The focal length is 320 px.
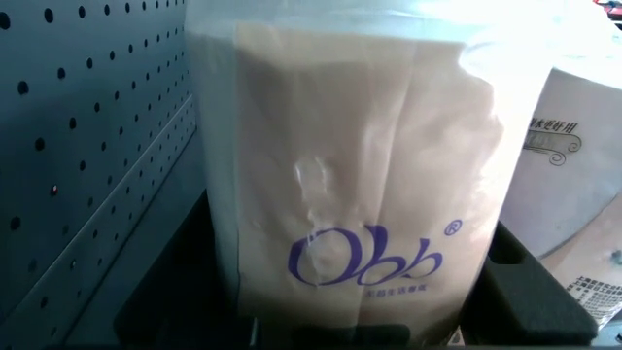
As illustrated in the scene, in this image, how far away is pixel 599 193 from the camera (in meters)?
0.13

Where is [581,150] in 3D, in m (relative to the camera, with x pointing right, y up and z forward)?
(0.114, 0.012, 0.132)

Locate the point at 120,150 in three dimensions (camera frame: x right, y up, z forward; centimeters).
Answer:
(-13.4, 2.1, 22.3)

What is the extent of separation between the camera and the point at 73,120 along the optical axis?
16.7 centimetres

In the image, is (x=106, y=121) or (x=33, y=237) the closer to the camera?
(x=33, y=237)

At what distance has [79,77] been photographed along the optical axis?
0.17 m

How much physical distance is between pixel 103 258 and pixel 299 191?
0.700 ft

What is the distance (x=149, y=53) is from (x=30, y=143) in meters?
0.14

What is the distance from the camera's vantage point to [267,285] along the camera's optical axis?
0.08 m

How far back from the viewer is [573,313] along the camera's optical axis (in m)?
0.07

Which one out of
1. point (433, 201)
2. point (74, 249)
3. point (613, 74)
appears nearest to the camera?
point (433, 201)

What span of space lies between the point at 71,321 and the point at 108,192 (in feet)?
0.26

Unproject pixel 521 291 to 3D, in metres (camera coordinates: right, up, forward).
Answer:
(0.049, -0.026, 0.073)

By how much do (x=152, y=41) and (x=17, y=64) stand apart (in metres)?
0.14

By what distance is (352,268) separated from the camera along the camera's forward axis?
0.07 metres

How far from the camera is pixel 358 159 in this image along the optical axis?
0.203ft

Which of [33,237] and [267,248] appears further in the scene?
[33,237]

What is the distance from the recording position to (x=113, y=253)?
0.23 m

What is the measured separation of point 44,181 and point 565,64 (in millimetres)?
244

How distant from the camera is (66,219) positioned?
0.17 meters

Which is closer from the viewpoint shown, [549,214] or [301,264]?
[301,264]

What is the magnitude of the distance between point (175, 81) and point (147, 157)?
3.70 inches

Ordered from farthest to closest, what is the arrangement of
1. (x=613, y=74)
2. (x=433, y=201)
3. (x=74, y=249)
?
(x=74, y=249)
(x=613, y=74)
(x=433, y=201)
